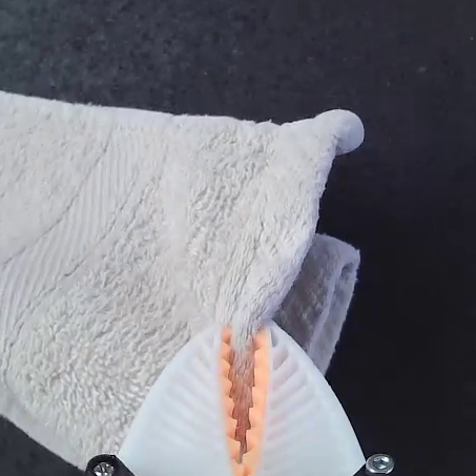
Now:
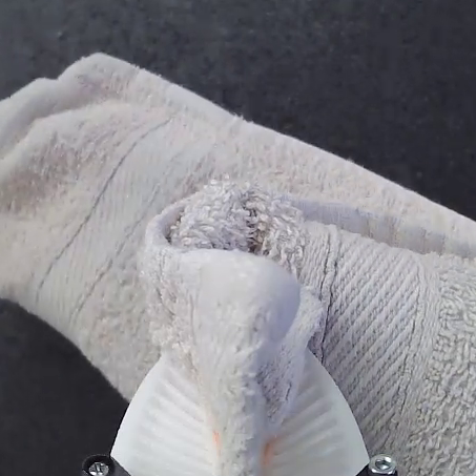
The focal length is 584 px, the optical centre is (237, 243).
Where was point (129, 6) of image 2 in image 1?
out of view
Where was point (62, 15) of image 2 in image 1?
out of view
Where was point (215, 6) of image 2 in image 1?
out of view
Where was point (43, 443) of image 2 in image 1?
out of view
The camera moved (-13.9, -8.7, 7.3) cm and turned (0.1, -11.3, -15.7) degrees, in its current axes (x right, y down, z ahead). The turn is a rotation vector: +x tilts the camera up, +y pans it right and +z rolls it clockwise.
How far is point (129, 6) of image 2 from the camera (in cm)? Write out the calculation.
Same point in image 1: out of view, so can't triangulate
Estimated depth ≈ 24.0 cm
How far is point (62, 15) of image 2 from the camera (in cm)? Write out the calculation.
Same point in image 1: out of view, so can't triangulate
Estimated depth ≈ 26.1 cm
